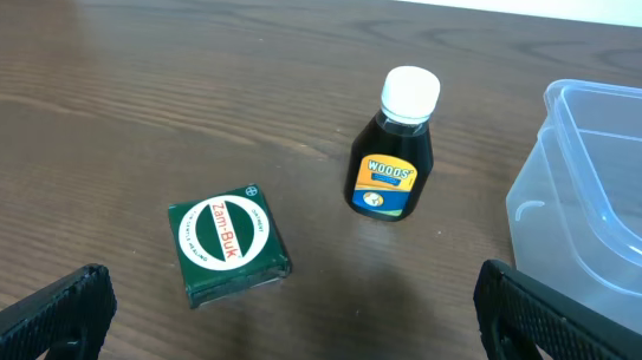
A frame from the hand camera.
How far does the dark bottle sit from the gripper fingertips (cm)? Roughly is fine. 16
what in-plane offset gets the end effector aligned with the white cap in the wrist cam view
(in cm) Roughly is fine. 7 right, 1 up
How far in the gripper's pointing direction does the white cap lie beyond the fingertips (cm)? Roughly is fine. 14
